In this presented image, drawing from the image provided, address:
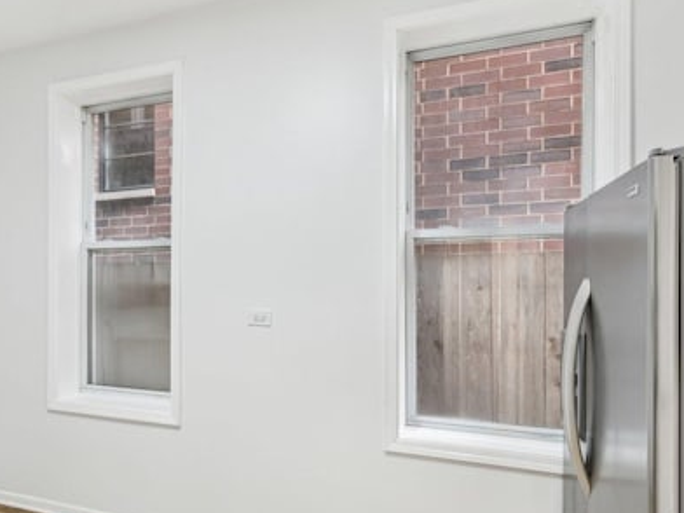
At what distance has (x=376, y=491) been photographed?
2.45m

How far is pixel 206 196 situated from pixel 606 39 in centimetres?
180

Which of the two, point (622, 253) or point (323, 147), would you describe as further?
point (323, 147)

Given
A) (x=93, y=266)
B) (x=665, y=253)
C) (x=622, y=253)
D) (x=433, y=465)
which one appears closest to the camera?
(x=665, y=253)

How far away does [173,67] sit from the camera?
284 cm

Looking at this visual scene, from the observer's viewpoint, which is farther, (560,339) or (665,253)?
(560,339)

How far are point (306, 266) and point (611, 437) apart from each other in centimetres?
144

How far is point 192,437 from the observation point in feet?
8.87

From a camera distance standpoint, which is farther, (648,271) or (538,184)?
(538,184)

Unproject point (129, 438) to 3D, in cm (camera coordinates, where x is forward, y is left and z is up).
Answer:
(281, 115, -99)

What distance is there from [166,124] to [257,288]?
120 centimetres

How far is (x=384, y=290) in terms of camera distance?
8.13 ft

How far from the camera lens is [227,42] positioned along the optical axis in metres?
2.78

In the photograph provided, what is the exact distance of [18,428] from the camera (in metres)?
3.01

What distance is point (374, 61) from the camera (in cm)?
257

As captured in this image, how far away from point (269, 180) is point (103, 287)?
4.41 feet

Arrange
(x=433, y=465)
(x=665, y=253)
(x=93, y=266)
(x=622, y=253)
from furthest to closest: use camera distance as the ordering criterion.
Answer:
1. (x=93, y=266)
2. (x=433, y=465)
3. (x=622, y=253)
4. (x=665, y=253)

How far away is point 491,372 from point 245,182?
144 cm

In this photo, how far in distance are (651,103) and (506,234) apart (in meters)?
0.68

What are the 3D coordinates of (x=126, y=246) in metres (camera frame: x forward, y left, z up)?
(3.14, 1.28, 0.06)

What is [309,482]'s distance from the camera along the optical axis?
253 centimetres

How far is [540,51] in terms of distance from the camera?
8.58 ft

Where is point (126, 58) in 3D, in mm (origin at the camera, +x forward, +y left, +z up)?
(2954, 1178, 1076)
